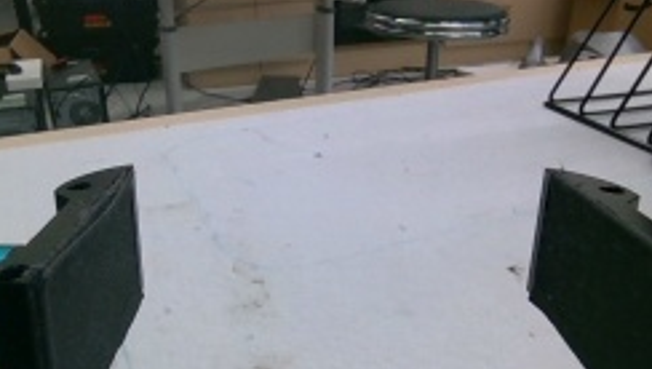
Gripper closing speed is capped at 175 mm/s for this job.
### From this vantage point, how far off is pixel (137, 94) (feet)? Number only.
8

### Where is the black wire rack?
It is on the white surface, at the right near the back edge.

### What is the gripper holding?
Nothing; it's open and empty.

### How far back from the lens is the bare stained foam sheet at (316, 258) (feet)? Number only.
1

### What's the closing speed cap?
175 mm/s

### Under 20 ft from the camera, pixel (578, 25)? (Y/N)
Y

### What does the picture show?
An open black gripper is over a mostly bare, marked white surface, with a black wire rack at the right and a cluttered room behind.

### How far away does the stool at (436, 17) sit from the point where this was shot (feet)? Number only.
4

